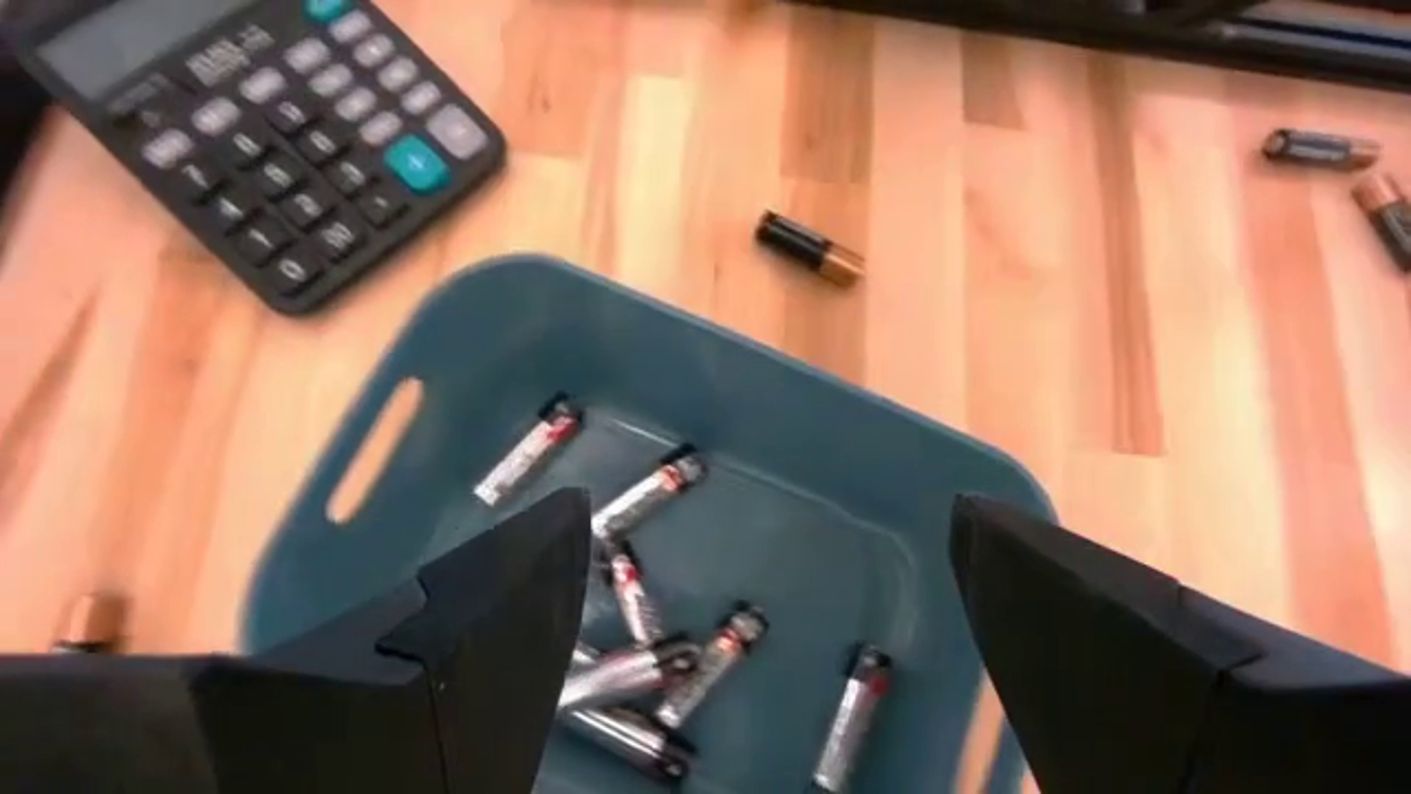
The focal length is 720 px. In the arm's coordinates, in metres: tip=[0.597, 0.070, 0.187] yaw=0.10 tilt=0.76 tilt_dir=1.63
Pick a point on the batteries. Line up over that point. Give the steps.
Batteries: at (651, 640)
Where the gripper would land: (726, 632)
Offset right in the picture ≈ -0.026 m
Offset up in the picture ≈ -0.002 m
Picture right, in the arm's axes = (cos(yaw), sin(yaw)) = (cos(0.10), sin(0.10)) = (0.995, 0.100)
Picture up, in the arm's axes = (-sin(yaw), cos(yaw)) = (-0.100, 0.995)
Move = offset right × picture right + offset up × picture up = -0.026 × (0.995, 0.100) + (-0.002) × (-0.100, 0.995) = (-0.026, -0.005) m
Target = tip + move = (0.597, 0.070) + (-0.026, -0.005) = (0.571, 0.065) m
Length of the move = √((-0.026)² + (-0.005)²) = 0.026 m
Already lined up (within 0.02 m)? 0.026 ≥ 0.02, so no
